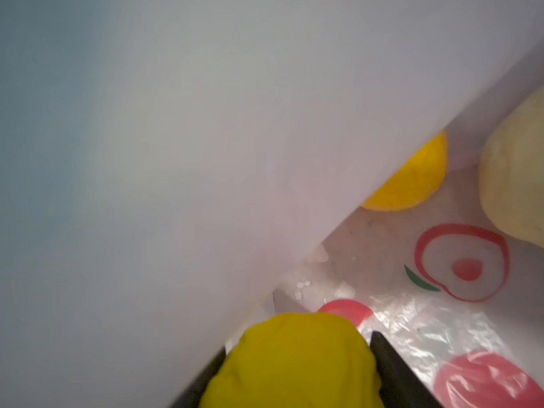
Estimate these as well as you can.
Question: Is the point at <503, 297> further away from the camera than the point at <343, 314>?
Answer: no

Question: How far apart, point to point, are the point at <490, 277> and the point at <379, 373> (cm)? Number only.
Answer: 10.9

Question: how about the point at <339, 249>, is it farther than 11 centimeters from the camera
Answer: yes

